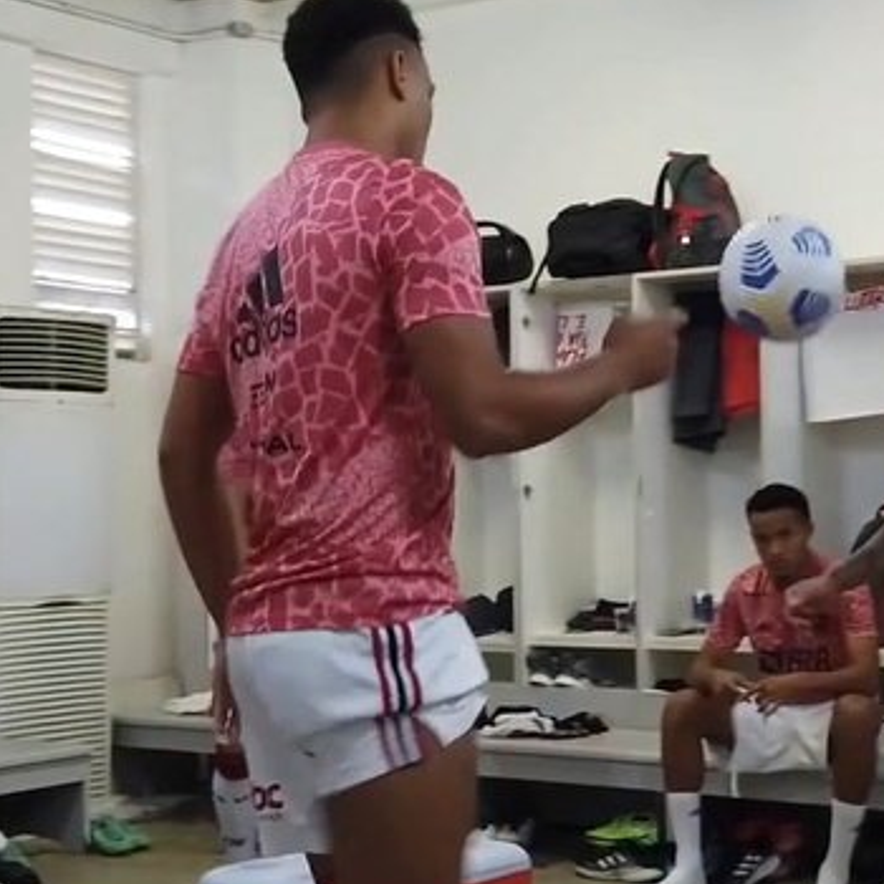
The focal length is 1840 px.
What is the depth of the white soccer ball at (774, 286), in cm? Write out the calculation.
Edges: (717, 278), (845, 278)
Real size ≈ 21.5 cm
Size in pixels = 845 - 717 = 128 px
Depth = focal length × real size / size in pixels = 1840 × 21.5 / 128 = 309.1 cm
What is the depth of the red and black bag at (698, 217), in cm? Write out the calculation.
Edges: (698, 152), (698, 267)
Real size ≈ 38.3 cm
Size in pixels = 267 - 152 = 115 px
Depth = focal length × real size / size in pixels = 1840 × 38.3 / 115 = 612.8 cm
